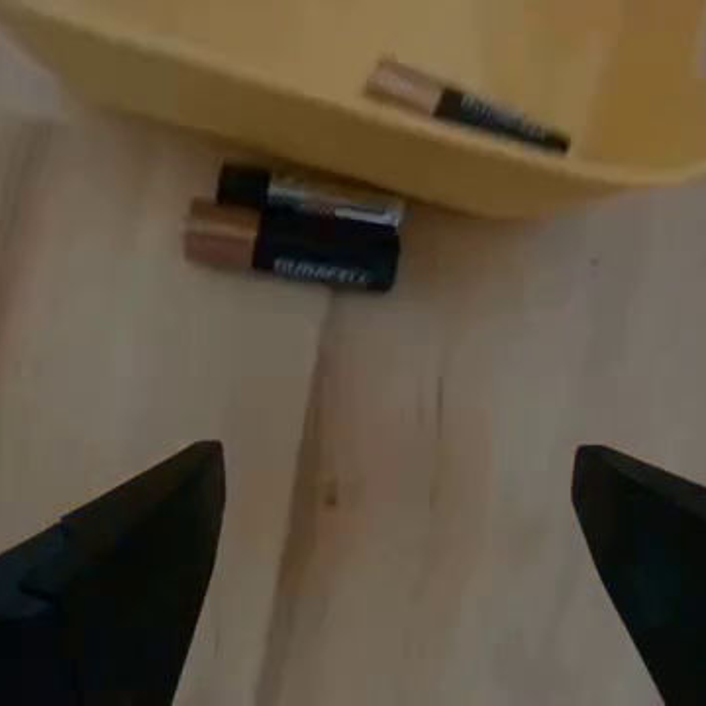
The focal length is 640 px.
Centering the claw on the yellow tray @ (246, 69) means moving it two centimetres left and six centimetres up.
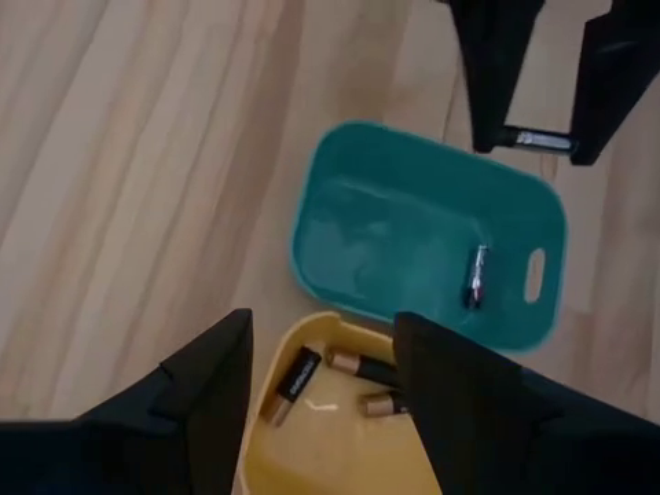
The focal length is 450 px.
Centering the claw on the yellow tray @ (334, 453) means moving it two centimetres right and fifteen centimetres down.
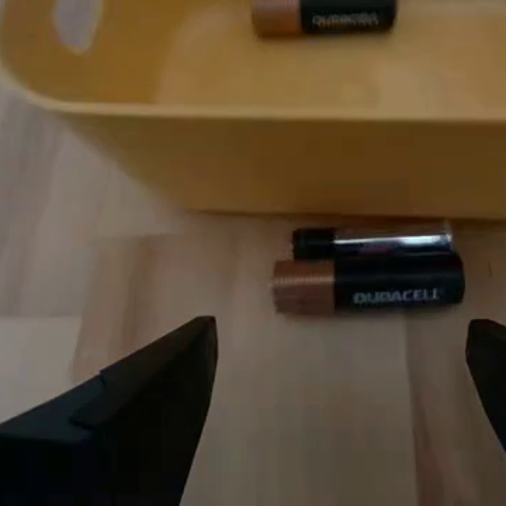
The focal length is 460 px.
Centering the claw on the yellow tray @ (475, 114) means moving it two centimetres right and five centimetres up.
